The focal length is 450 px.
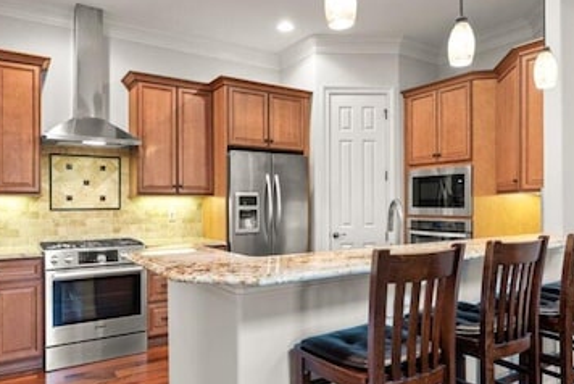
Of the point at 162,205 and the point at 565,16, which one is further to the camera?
the point at 162,205

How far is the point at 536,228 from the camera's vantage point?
153 inches

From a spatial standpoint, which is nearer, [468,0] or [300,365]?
[300,365]

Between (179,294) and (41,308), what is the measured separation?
1.99 metres

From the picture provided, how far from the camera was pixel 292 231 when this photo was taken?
15.3ft

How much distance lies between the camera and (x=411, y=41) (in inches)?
195

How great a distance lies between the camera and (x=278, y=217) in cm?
456

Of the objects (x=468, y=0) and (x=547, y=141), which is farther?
(x=468, y=0)

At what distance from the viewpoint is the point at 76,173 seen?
4.23m

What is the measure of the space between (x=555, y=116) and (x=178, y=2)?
3143mm

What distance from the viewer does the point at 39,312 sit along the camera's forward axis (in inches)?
136

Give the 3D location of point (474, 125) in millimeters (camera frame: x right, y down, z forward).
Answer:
(1718, -606, 4131)

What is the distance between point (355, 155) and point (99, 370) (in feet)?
10.5

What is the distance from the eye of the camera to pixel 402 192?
492 centimetres

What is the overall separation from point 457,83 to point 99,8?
3377mm

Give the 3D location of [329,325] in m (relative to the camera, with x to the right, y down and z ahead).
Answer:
(0.18, 0.55, 1.85)

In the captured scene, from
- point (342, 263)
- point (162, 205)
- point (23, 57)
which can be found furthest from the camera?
point (162, 205)

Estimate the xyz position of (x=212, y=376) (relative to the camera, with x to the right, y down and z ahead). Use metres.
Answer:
(-0.30, 0.75, 1.79)

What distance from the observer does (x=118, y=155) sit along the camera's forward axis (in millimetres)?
4455

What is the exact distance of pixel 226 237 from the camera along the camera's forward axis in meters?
4.31

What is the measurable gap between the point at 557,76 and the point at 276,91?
2642 millimetres

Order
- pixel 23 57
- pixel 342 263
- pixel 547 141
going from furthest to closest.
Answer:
pixel 23 57 → pixel 547 141 → pixel 342 263

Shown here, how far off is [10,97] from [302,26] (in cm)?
271
